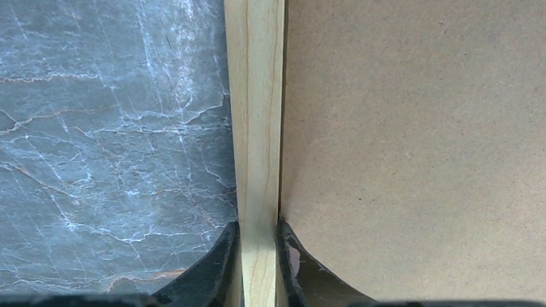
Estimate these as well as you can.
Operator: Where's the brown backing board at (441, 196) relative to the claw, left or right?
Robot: right
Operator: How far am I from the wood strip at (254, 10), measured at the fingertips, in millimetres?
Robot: about 85 millimetres
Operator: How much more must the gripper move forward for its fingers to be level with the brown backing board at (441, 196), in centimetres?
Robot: about 0.7 centimetres
